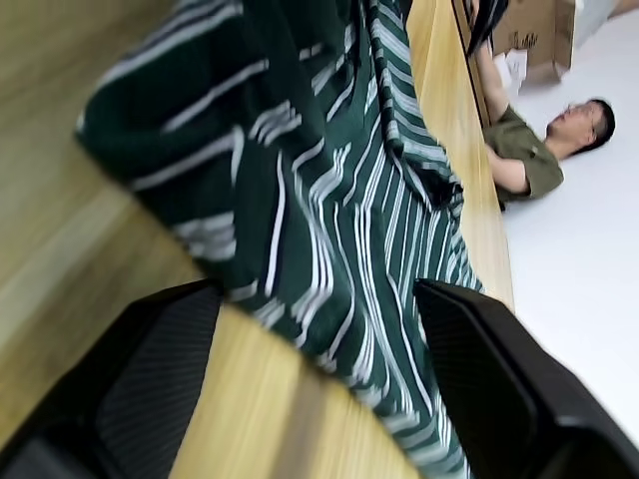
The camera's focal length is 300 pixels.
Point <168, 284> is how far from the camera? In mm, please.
93 mm.
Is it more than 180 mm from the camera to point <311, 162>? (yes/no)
No.
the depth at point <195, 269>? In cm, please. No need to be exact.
10 cm.
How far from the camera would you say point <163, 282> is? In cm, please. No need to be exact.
9 cm.
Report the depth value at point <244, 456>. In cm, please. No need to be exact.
10 cm.
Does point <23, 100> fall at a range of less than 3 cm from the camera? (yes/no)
No.
